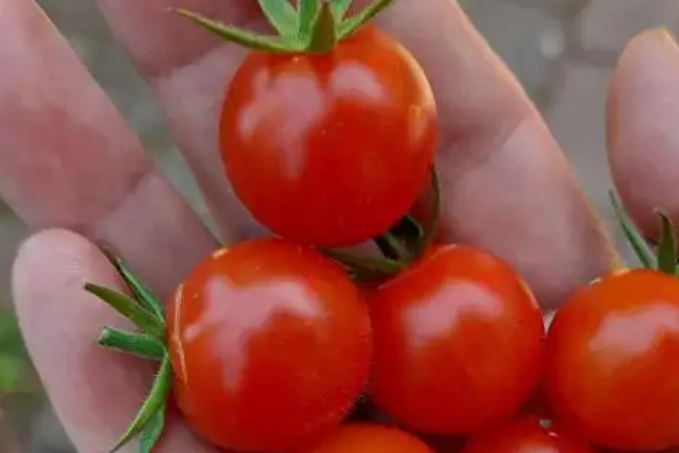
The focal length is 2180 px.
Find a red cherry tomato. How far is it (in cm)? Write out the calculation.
Position in the image: (328, 138)
Edge pixels: (232, 182), (430, 95)
Apparent size = sqrt((430 - 232)**2 + (182 - 95)**2) = 216 px
True size ~ 2.6 cm
Distance = focal length * true size / apparent size = 2180 * 2.6 / 216 = 26.2 cm
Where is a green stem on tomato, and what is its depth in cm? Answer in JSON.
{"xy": [309, 7], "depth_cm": 25.5}
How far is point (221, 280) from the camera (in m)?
0.264
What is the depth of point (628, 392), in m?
0.273
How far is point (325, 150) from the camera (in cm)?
26.0
